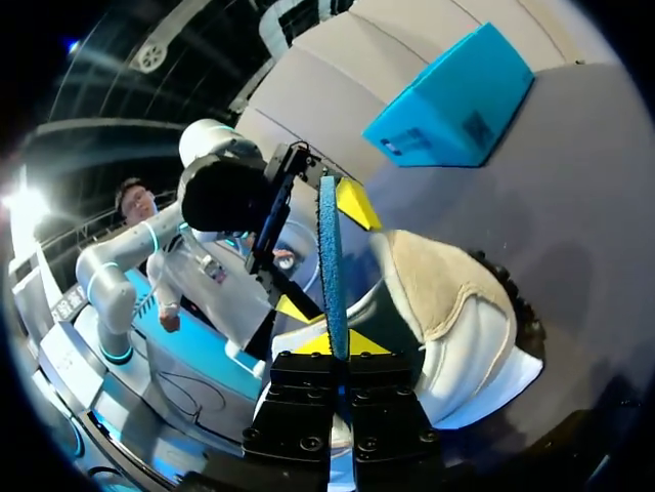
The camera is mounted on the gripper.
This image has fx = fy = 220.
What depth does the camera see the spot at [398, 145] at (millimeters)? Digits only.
414
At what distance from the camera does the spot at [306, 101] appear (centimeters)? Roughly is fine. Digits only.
144
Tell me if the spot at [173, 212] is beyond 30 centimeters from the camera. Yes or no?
Yes.
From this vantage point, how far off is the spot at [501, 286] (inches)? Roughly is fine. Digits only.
3
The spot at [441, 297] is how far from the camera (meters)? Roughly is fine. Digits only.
0.07
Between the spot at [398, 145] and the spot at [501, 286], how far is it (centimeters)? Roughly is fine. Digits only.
42
